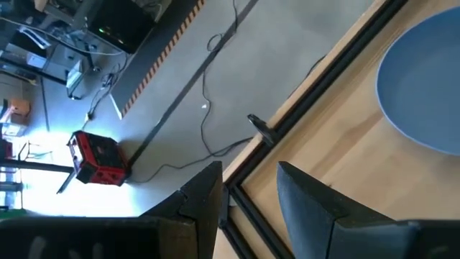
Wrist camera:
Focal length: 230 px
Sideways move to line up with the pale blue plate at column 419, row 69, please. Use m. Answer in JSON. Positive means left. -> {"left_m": -0.255}
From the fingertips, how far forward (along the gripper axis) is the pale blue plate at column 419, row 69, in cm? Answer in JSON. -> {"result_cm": 24.1}
